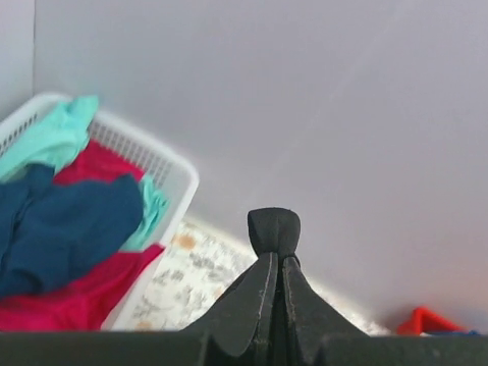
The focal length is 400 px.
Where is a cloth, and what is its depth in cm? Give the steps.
Location: (57, 138)
Endpoints: (5, 180), (97, 106)
Apparent size = sqrt((97 - 5)^2 + (180 - 106)^2) = 118 px
Physical size: about 16.6 cm
Distance from the camera = focal length * physical size / apparent size = 400 * 16.6 / 118 = 56.3 cm
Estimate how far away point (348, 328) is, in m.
0.083
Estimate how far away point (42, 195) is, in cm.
50.6
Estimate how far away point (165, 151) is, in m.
0.635
